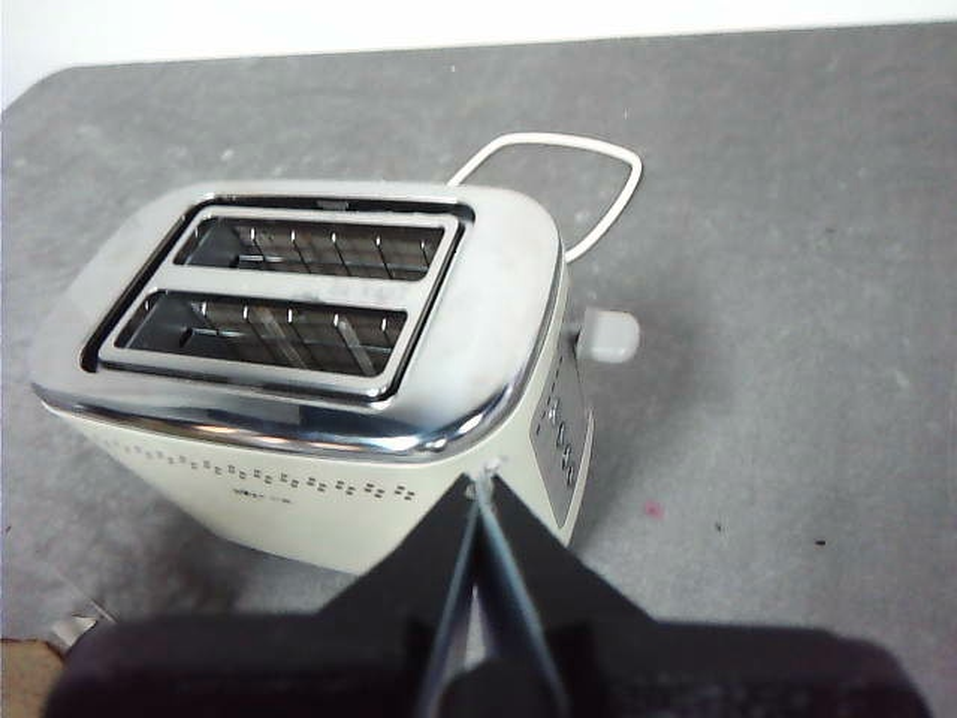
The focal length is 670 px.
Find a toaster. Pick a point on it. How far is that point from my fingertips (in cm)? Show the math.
Where the fingertips would meet: pixel (489, 487), depth ≈ 13.4 cm
Toaster: pixel (301, 355), depth ≈ 35.3 cm
Ahead = object depth - fingertip depth = 35.3 - 13.4 = 21.9 cm
Right of the fingertips ≈ -9.9 cm
Down from the fingertips ≈ -2.7 cm
Distance = √(ahead² + right² + down²) = √(21.9² + (-9.9)² + (-2.7)²) = 24.2 cm
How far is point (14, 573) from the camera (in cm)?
48.0
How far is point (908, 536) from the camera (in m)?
0.37
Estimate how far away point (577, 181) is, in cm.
60.6
